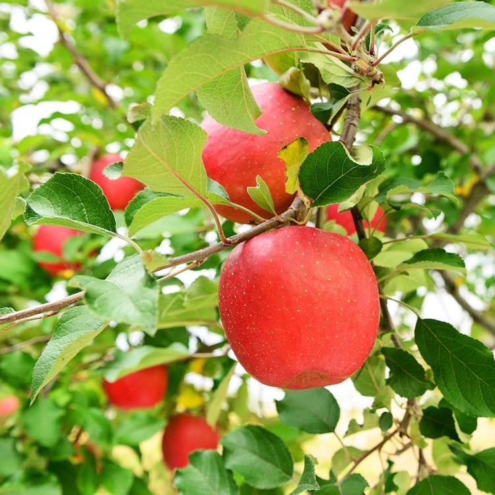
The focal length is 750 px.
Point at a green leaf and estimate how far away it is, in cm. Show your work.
Location: (218, 60)
Opposite edges: (156, 92), (299, 33)
Size in pixels = √((299 - 156)² + (92 - 33)²) = 155 px
Real size ≈ 7.2 cm
Depth = focal length × real size / size in pixels = 750 × 7.2 / 155 = 34.8 cm
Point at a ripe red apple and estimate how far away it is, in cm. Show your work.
Location: (299, 306)
Opposite edges: (251, 239), (348, 376)
Size in pixels = √((348 - 251)² + (376 - 239)²) = 168 px
Real size ≈ 8.8 cm
Depth = focal length × real size / size in pixels = 750 × 8.8 / 168 = 39.3 cm
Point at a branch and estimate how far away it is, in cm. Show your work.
Location: (237, 238)
Opposite edges: (153, 271), (306, 208)
Size in pixels = √((306 - 153)² + (271 - 208)²) = 165 px
Real size ≈ 9.0 cm
Depth = focal length × real size / size in pixels = 750 × 9.0 / 165 = 40.9 cm
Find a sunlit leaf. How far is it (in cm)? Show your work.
Location: (65, 344)
Opposite edges: (31, 400), (90, 311)
Size in pixels = √((90 - 31)² + (400 - 311)²) = 107 px
Real size ≈ 5.3 cm
Depth = focal length × real size / size in pixels = 750 × 5.3 / 107 = 37.1 cm
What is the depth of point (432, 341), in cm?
45.3
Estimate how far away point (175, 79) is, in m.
0.338
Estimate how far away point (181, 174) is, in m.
0.377
